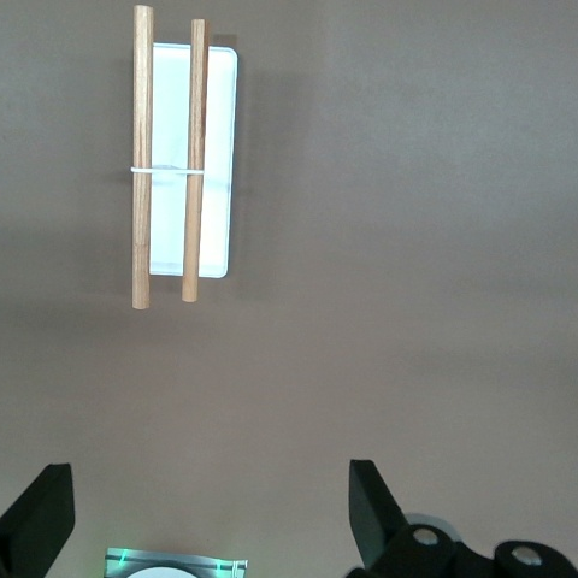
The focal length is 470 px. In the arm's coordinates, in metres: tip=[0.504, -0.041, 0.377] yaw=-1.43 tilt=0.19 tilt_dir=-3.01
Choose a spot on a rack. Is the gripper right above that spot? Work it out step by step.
Rack: pixel (169, 157)
Going straight down, the gripper lands at: (234, 255)
Gap right in the image ≈ -0.066 m
Gap up in the image ≈ 0.109 m
Image right, in the arm's axes = (cos(yaw), sin(yaw)) = (cos(-1.43), sin(-1.43)) = (0.140, -0.990)
Image up, in the arm's axes = (-sin(yaw), cos(yaw)) = (0.990, 0.140)
Move = gap right × image right + gap up × image up = -0.066 × (0.140, -0.990) + 0.109 × (0.990, 0.140) = (0.099, 0.081) m
New position = tip + move = (0.504, -0.041) + (0.099, 0.081) = (0.603, 0.040) m
Distance to move = √(0.099² + 0.081²) = 0.128 m
Lined up (within 0.02 m)? 0.128 ≥ 0.02, so no
